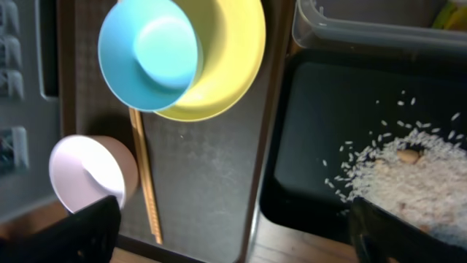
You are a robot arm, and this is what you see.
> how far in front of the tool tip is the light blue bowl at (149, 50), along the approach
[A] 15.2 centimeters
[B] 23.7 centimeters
B
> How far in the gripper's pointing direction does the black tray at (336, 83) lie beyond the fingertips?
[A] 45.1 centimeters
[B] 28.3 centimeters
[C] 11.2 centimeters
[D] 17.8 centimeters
D
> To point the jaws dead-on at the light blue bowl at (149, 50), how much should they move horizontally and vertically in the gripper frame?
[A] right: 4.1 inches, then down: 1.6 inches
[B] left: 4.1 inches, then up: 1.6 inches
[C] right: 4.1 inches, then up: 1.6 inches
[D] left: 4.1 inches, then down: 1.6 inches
B
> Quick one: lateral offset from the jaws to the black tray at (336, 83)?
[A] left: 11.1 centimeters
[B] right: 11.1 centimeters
B
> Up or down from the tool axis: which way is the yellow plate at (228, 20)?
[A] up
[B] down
A
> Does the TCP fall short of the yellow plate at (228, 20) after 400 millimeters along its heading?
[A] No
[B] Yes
A
